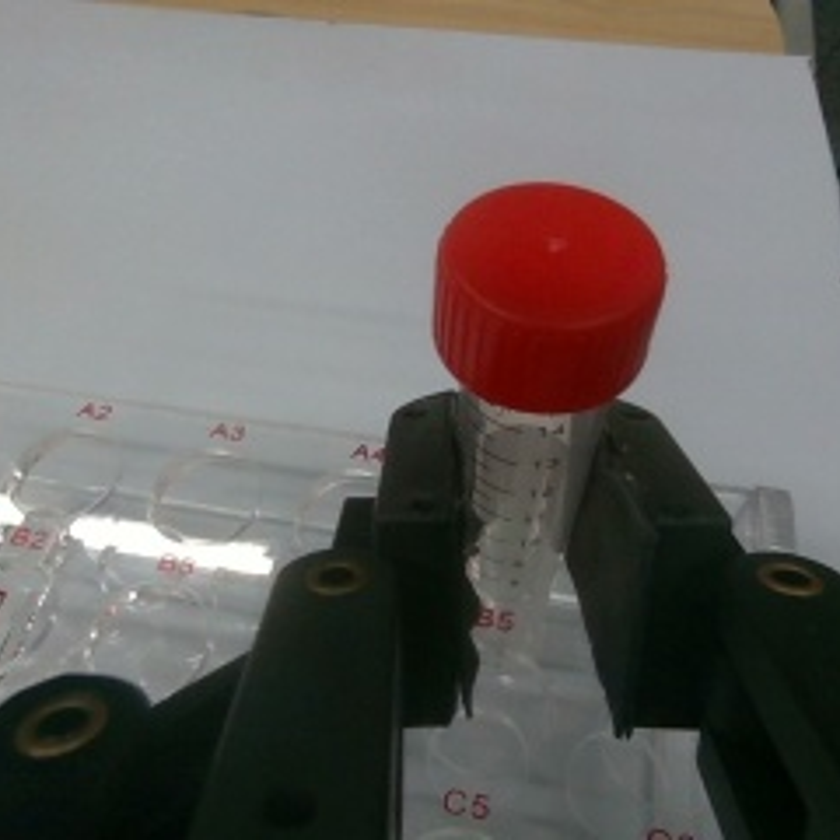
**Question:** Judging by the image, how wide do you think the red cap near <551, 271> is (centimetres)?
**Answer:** 1.7 centimetres.

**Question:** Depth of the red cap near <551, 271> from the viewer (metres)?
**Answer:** 0.056 metres.

